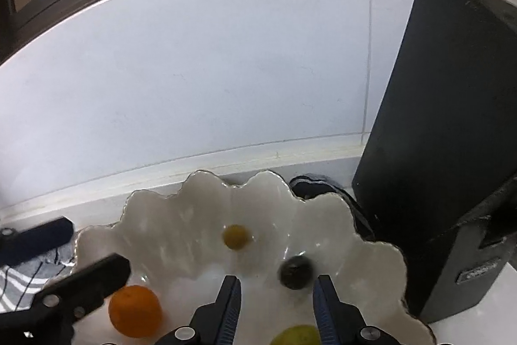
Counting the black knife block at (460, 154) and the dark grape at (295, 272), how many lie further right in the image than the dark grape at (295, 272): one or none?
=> one
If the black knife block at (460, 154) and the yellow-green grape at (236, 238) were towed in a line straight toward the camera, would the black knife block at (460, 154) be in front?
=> yes
